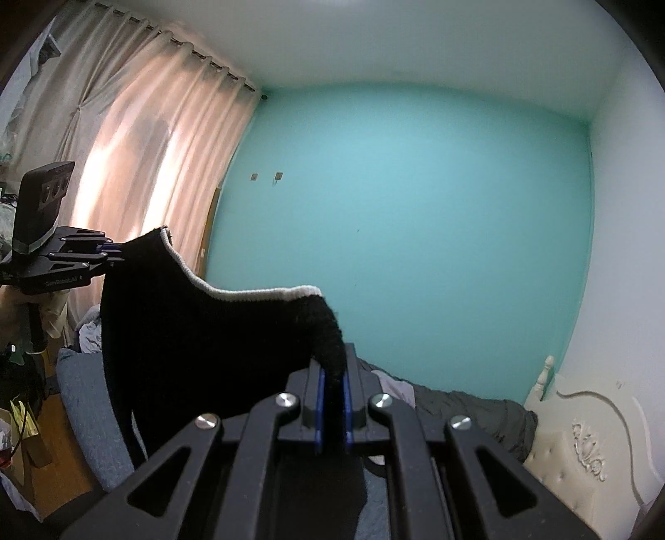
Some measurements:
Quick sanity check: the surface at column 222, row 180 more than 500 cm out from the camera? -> no
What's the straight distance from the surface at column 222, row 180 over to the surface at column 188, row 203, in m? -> Best guess: 0.499 m.
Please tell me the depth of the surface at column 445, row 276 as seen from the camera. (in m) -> Around 1.438 m.
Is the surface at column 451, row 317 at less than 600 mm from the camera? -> no
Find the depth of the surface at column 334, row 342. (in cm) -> The surface at column 334, row 342 sits about 10.4 cm away.
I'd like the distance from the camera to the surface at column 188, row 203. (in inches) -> It's 78.8 in away.
